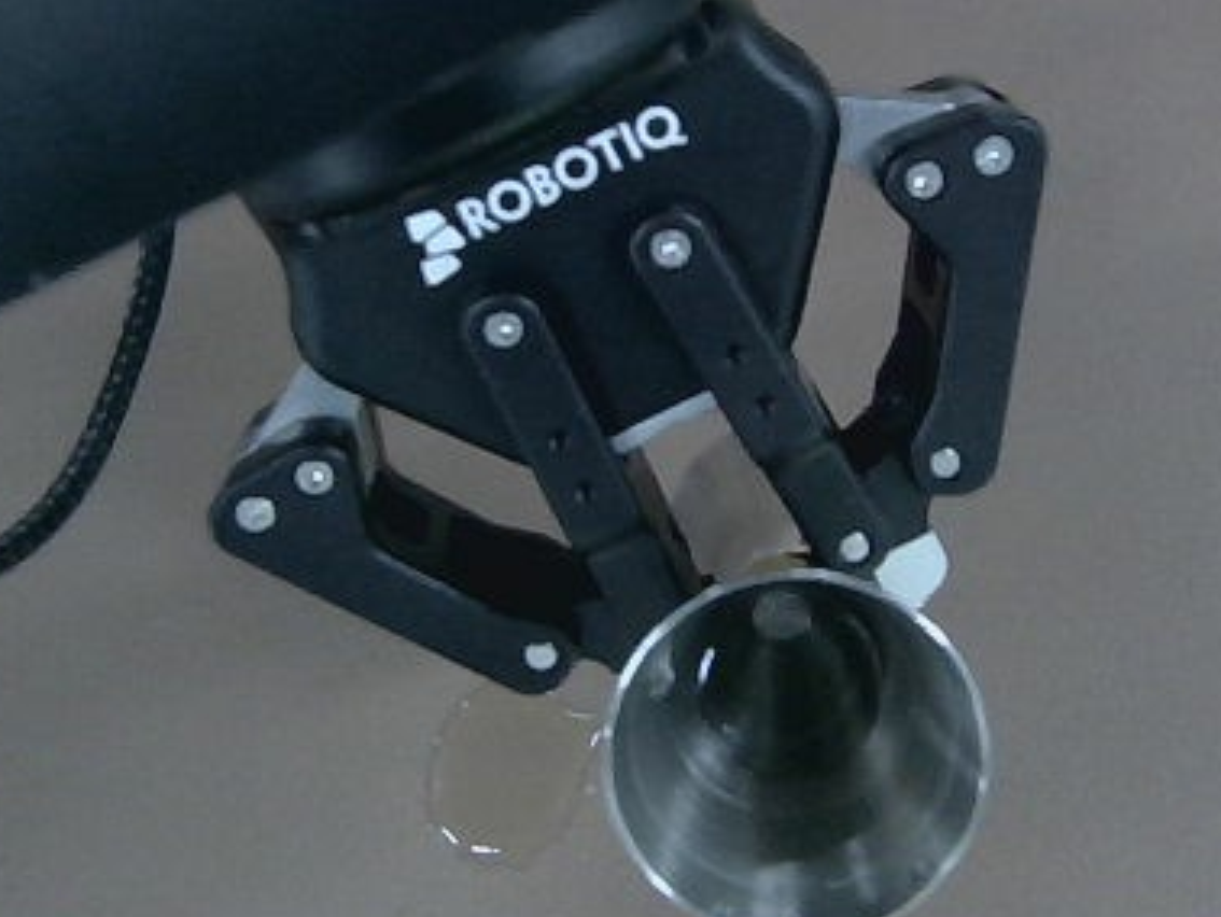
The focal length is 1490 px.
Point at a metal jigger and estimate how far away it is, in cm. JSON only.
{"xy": [796, 734], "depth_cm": 21.6}
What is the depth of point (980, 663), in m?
0.38
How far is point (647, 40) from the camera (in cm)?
18.3
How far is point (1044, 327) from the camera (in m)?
0.40
